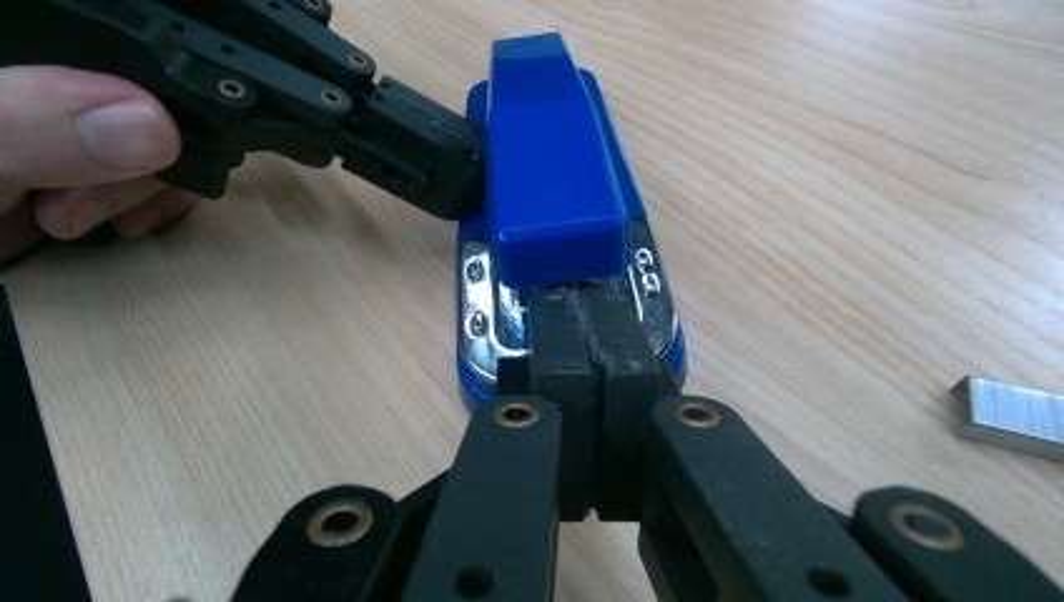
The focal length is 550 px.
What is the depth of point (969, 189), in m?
0.17
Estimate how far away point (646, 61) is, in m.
0.22
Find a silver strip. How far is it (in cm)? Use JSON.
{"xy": [1010, 415], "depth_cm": 11.8}
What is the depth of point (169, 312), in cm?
16.8
